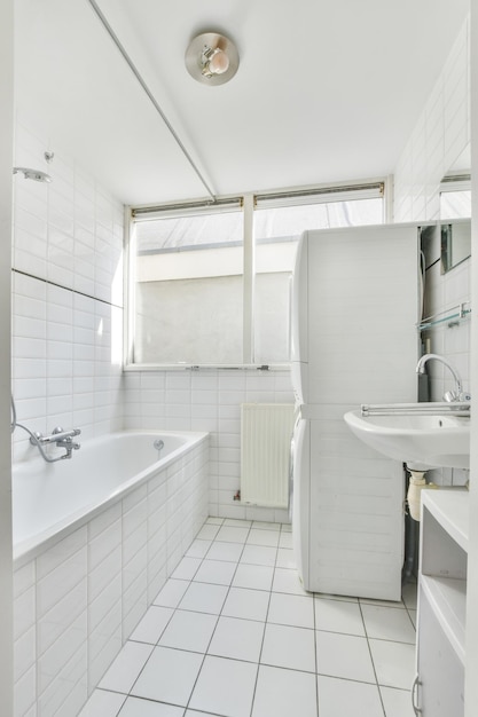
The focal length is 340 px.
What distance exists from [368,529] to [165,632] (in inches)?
38.6

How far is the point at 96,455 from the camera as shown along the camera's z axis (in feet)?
7.48

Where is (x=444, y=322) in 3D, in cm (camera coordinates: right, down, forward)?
(82, -14, 134)

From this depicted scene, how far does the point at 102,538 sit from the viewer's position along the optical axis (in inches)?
47.2

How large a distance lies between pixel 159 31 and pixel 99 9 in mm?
228

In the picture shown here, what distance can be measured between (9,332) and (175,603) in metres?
1.58

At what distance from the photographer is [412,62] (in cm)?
146

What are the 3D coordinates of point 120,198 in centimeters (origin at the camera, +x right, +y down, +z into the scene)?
(-92, -125, 264)

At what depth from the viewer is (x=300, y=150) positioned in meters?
2.05

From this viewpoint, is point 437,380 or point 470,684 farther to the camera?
point 437,380

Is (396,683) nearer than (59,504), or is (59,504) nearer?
(396,683)

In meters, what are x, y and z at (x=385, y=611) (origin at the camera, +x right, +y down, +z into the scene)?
(0.66, 1.14, 1.52)

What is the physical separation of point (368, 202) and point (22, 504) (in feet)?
9.39

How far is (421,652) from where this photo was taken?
95 centimetres

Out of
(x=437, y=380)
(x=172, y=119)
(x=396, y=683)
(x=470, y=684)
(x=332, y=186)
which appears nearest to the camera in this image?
(x=470, y=684)

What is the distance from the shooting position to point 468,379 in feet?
4.05

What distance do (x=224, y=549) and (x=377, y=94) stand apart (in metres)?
2.57

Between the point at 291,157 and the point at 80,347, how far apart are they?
1819 millimetres

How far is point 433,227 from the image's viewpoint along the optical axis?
1.52 m

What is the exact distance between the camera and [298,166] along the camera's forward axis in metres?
2.22

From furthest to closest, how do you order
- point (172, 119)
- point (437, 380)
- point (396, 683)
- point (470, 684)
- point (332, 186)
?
point (332, 186), point (172, 119), point (437, 380), point (396, 683), point (470, 684)

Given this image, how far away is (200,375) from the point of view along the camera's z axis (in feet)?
8.31
